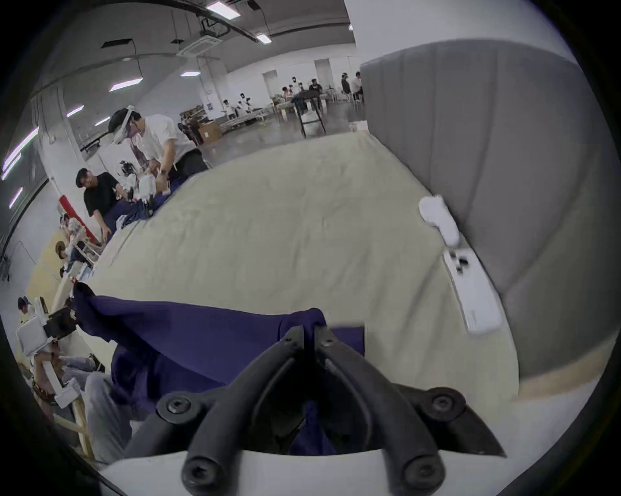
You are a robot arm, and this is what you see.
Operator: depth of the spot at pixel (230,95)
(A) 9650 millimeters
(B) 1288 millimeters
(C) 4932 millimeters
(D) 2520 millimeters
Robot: (C) 4932 millimeters
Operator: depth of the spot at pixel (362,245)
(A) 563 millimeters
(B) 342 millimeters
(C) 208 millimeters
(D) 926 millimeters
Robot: (B) 342 millimeters
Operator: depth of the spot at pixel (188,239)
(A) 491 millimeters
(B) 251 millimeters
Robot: (A) 491 millimeters
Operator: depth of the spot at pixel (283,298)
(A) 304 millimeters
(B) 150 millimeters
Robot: (A) 304 millimeters
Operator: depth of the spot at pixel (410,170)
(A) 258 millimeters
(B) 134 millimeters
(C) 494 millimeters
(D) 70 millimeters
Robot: (C) 494 millimeters
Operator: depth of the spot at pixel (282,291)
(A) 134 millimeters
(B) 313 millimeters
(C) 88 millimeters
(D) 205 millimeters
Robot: (B) 313 millimeters
